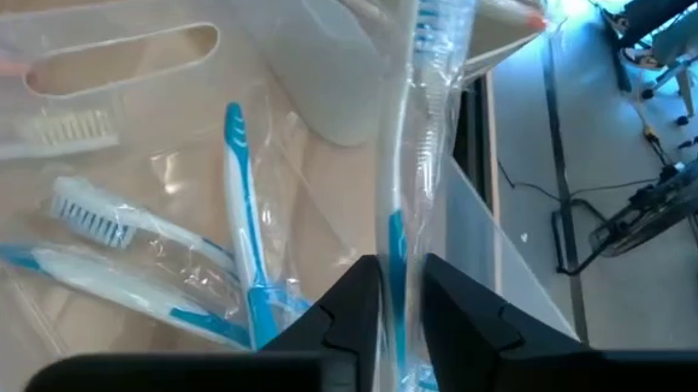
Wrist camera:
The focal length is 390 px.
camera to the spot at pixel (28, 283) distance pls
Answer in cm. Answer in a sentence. The spot at pixel (28, 283) has a depth from the camera of 13.9 centimeters.
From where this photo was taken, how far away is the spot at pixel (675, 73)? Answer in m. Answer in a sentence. The spot at pixel (675, 73) has a depth from the camera of 2.570 meters.
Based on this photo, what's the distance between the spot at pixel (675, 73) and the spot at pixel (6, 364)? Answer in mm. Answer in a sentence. The direct distance between the spot at pixel (675, 73) and the spot at pixel (6, 364) works out to 3512 millimeters.
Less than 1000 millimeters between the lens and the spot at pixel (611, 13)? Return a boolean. false
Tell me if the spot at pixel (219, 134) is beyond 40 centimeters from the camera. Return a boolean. false
